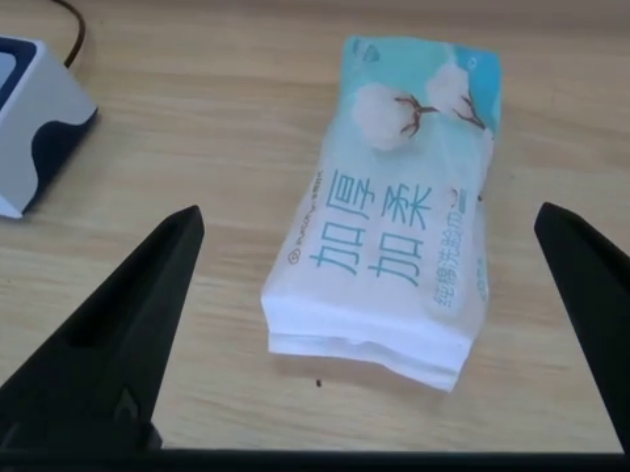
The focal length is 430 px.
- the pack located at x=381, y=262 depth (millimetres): 208
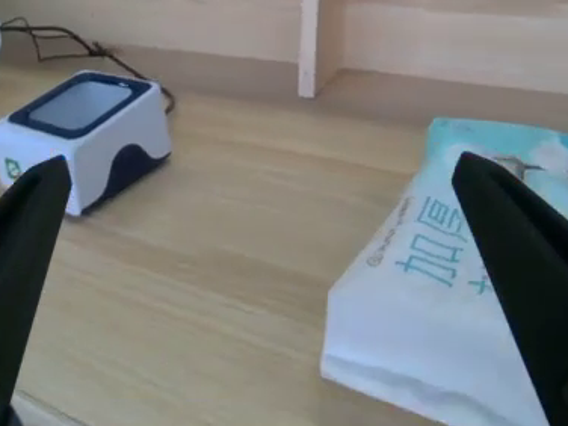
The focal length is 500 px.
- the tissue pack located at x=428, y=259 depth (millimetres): 219
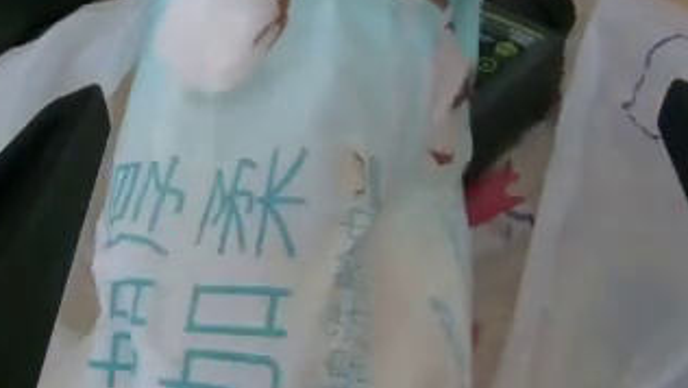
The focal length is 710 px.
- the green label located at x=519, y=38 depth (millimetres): 254
